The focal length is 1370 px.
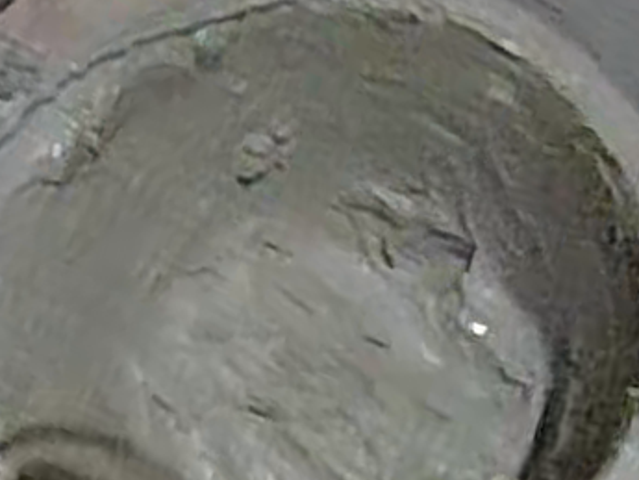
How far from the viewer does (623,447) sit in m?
0.436

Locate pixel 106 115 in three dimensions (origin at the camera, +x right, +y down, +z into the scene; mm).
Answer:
(-76, -45, 503)

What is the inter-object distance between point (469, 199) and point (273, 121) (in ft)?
0.293

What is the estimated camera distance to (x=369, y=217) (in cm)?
61.1

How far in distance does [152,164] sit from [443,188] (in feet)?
0.404

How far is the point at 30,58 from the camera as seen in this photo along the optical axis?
1045 millimetres

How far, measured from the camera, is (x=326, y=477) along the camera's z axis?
1.862ft

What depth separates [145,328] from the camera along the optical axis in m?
0.579

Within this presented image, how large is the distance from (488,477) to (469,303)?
8.8 cm

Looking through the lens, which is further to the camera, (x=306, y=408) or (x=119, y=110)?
(x=306, y=408)

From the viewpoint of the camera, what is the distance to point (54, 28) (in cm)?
112.0

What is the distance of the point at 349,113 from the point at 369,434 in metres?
0.133

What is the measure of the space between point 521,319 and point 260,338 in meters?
0.114

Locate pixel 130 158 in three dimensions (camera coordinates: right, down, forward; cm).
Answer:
(-7.2, -3.1, 53.2)

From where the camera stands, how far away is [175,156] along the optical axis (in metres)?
0.545

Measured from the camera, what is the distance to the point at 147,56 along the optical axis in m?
0.505

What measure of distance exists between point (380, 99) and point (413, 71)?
2.9 cm

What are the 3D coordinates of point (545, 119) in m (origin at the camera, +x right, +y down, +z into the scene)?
(0.083, -0.044, 0.497)

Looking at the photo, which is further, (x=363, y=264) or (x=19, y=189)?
(x=363, y=264)

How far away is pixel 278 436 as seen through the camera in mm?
577
